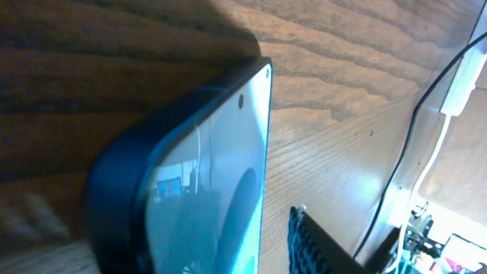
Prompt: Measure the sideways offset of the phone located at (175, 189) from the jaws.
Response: 1.6 centimetres left

